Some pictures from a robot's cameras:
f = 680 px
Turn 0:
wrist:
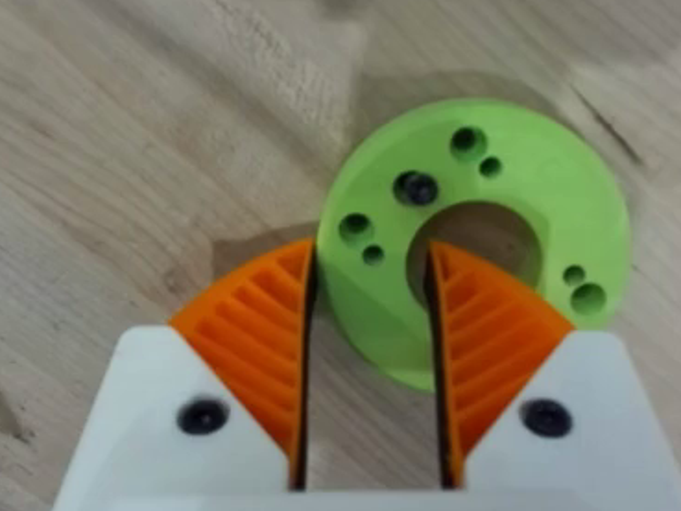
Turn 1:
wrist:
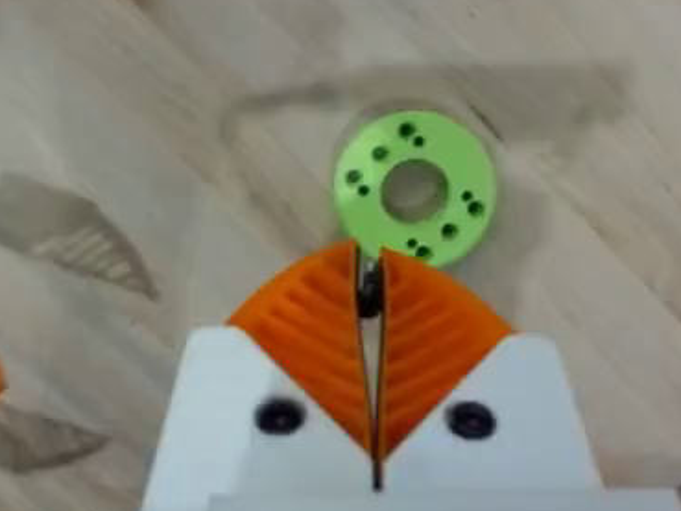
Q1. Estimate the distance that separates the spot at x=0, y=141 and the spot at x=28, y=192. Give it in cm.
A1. about 3.1 centimetres

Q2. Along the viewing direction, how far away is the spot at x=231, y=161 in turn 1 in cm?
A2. about 37.7 centimetres

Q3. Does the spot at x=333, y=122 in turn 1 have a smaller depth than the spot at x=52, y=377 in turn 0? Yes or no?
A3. no

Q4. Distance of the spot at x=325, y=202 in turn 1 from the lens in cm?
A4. about 38.2 centimetres

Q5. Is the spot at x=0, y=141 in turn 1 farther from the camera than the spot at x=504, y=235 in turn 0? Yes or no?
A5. yes

